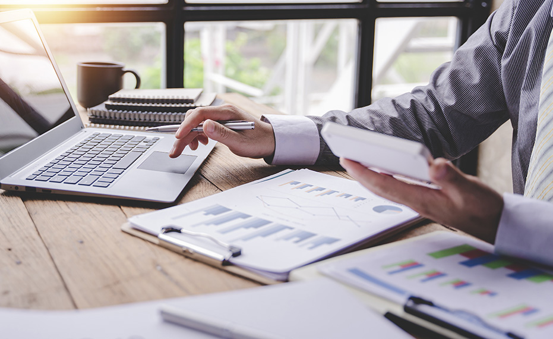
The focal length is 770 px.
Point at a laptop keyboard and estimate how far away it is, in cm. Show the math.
Pixel: (95, 160)
Opposite edges: (27, 179), (158, 138)
Size in pixels = √((158 - 27)² + (179 - 138)²) = 137 px
True size ≈ 17.7 cm
Depth = focal length × true size / size in pixels = 770 × 17.7 / 137 = 99.5 cm
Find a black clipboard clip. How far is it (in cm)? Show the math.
Pixel: (196, 248)
Opposite edges: (157, 235), (239, 255)
Size in pixels = √((239 - 157)² + (255 - 235)²) = 84 px
True size ≈ 8.4 cm
Depth = focal length × true size / size in pixels = 770 × 8.4 / 84 = 77.0 cm
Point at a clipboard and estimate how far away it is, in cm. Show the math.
Pixel: (275, 224)
Opposite edges: (125, 231), (415, 212)
Size in pixels = √((415 - 125)² + (231 - 212)²) = 291 px
True size ≈ 30.9 cm
Depth = focal length × true size / size in pixels = 770 × 30.9 / 291 = 81.8 cm
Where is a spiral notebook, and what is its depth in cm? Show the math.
Pixel: (145, 111)
Opposite edges: (88, 117), (219, 103)
Size in pixels = √((219 - 88)² + (117 - 103)²) = 132 px
True size ≈ 21.0 cm
Depth = focal length × true size / size in pixels = 770 × 21.0 / 132 = 122.5 cm
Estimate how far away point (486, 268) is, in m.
0.740
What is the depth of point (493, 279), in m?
0.722
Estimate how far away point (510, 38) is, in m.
1.121
